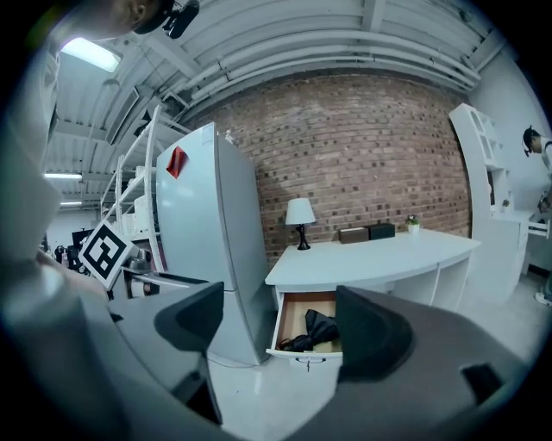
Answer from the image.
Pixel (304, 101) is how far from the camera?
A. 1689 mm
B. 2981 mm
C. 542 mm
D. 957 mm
D
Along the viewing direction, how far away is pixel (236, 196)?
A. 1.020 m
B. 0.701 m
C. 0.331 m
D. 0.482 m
B
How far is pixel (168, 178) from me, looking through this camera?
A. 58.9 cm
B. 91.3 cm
A
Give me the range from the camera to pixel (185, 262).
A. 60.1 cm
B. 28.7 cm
A
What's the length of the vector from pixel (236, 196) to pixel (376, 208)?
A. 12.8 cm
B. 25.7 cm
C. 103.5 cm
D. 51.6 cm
C
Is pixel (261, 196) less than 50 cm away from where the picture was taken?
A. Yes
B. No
B
